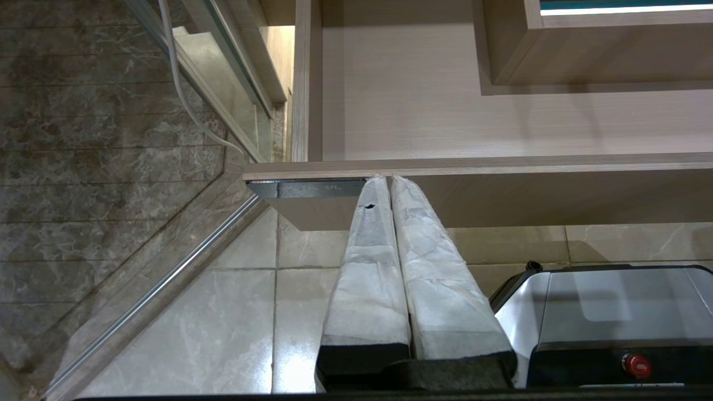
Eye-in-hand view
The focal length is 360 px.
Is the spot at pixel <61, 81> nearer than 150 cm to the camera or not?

yes

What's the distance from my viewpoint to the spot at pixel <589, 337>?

44.9 cm

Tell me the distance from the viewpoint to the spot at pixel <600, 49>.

43.7 cm

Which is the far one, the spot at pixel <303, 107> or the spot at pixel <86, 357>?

the spot at pixel <86, 357>

